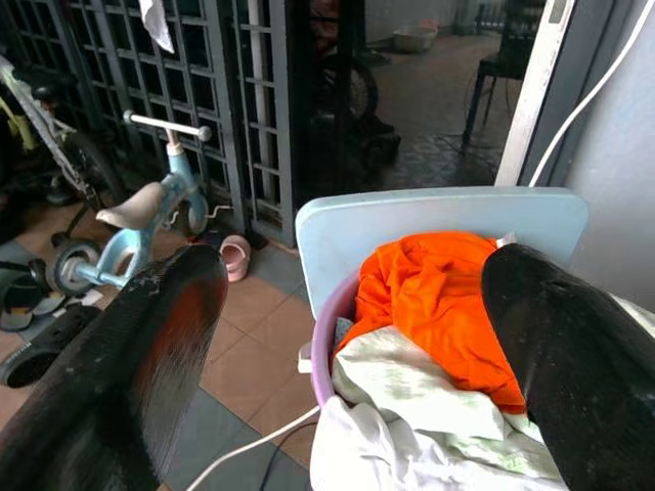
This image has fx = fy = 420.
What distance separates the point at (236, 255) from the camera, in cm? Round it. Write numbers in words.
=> one hundred thirty-one centimetres
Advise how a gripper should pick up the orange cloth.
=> Pinch a raised fold and lift gently
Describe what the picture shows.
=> Between two black gripper fingers, a tub of laundry sits on a light blue chair on a tiled floor, with small bikes and a dark metal grille gate behind.
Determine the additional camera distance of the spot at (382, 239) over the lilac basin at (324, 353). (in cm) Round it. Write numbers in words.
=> twelve centimetres
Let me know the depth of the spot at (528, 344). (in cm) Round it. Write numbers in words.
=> eight centimetres
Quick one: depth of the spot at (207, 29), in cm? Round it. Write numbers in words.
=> one hundred twelve centimetres
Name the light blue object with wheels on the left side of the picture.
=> A child's balance bike
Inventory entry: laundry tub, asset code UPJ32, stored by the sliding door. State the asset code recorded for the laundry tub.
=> The asset code recorded for the laundry tub is UPJ32.
